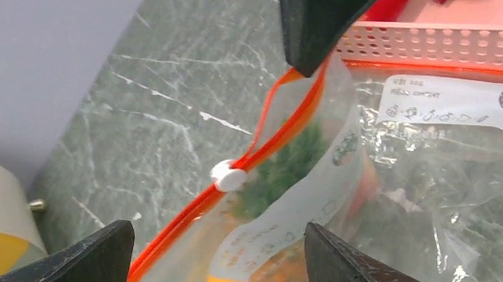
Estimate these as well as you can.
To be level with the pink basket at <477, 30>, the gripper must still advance 234 millimeters.
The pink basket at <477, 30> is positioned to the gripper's right.
